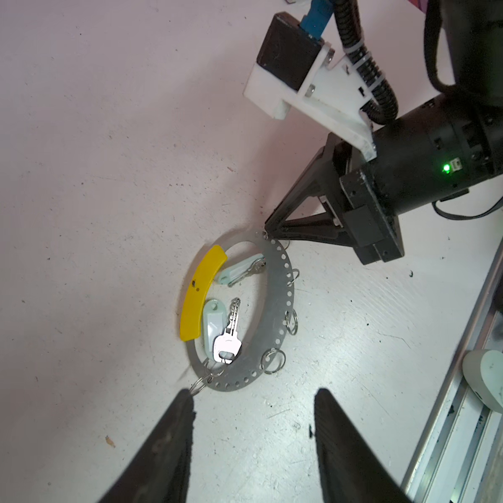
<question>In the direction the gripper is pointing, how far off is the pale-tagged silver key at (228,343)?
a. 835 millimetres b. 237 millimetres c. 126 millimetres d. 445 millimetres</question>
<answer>c</answer>
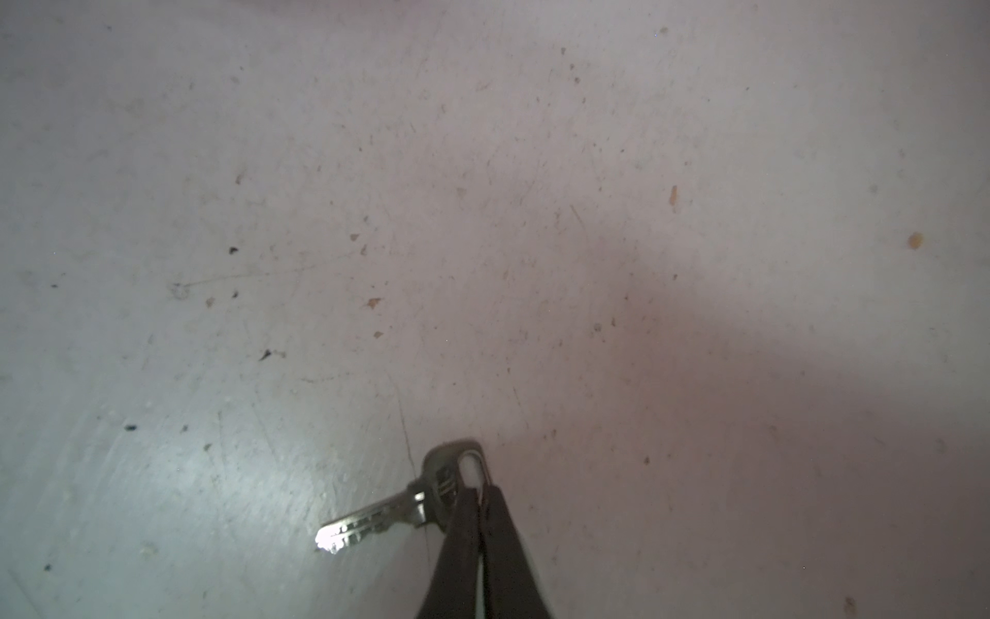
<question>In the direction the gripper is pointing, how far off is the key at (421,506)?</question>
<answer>7 millimetres</answer>
